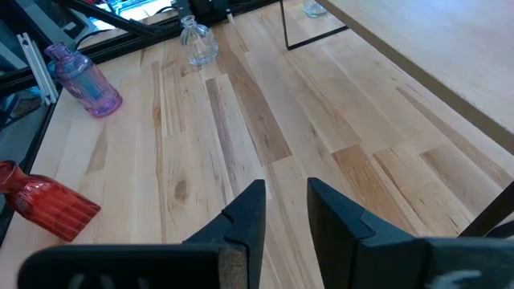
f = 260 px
How far left or right, up or down, and forward or back must the fingertips move to reach the red vase, in inches? Return JSON. Count right and up and forward as positive. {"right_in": -10.1, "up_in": -4.4, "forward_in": 6.2}
